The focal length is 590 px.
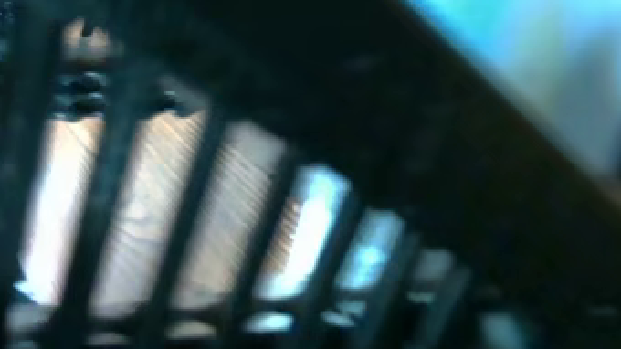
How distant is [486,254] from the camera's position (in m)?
0.039

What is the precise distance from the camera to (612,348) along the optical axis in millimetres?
46

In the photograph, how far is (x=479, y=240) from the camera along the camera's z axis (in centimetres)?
3.8

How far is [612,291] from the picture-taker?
4.4 centimetres

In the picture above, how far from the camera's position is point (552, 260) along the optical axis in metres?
0.041
